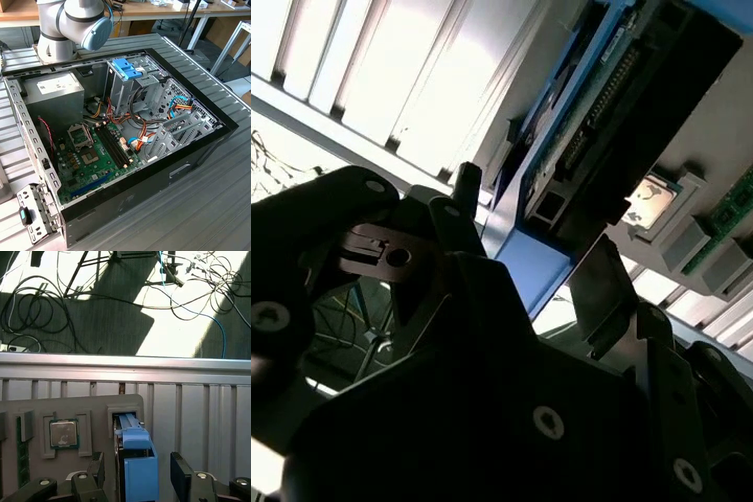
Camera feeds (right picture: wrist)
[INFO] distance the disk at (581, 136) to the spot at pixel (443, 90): 0.170 m
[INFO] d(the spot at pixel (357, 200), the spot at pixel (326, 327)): 1.614 m
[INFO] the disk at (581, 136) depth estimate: 0.110 m
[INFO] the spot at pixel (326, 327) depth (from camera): 1.553 m
